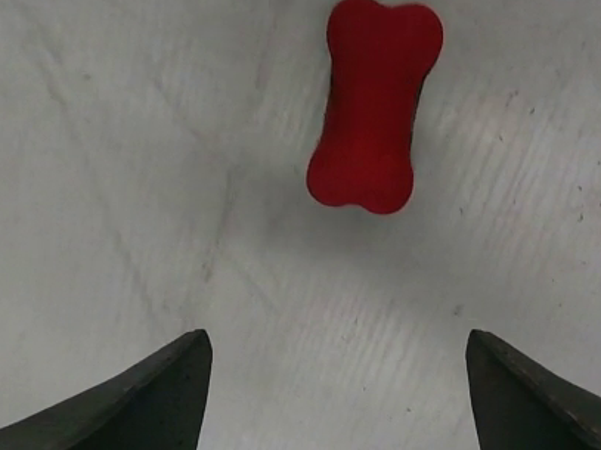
how far is the small red bone-shaped eraser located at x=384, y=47 off the gripper centerline, left or right?
right 1.6 centimetres
I need the approach-axis distance from the fingertips to the small red bone-shaped eraser.
A) 22.3 centimetres B) 4.6 centimetres C) 10.1 centimetres
C) 10.1 centimetres
